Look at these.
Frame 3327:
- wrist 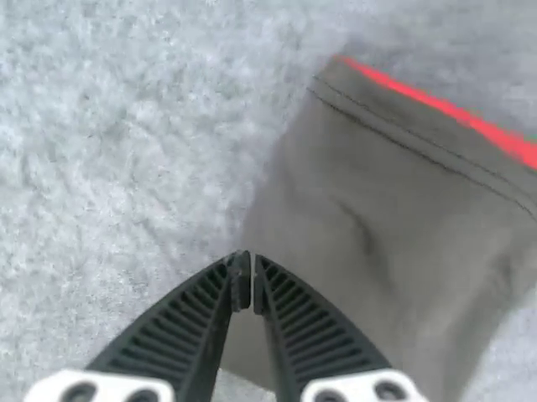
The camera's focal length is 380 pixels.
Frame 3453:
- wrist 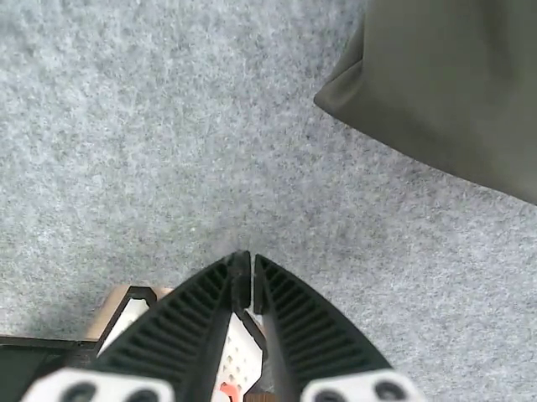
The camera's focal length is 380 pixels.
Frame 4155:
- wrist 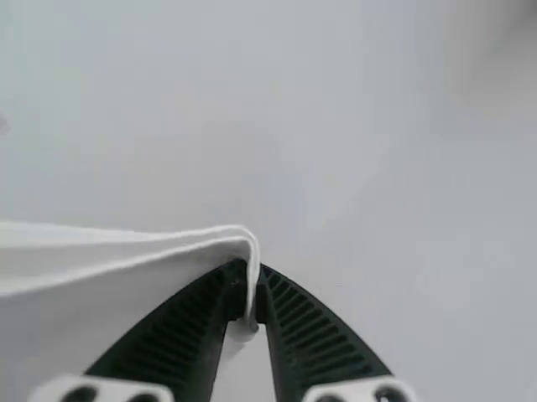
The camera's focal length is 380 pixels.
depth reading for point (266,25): 26.6 cm
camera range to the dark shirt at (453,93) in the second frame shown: 14.9 cm
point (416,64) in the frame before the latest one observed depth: 14.6 cm
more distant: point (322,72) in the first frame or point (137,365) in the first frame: Point (322,72) in the first frame
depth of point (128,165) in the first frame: 20.2 cm
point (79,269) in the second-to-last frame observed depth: 24.1 cm
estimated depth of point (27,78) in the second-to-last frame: 19.1 cm
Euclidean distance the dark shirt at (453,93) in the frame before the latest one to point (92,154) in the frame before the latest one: 18.0 cm
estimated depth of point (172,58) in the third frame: 24.5 cm
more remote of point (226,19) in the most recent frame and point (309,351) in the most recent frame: Point (226,19) in the most recent frame
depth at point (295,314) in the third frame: 10.1 cm
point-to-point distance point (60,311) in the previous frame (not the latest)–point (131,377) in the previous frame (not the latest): 21.8 cm
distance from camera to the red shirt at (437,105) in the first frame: 19.7 cm
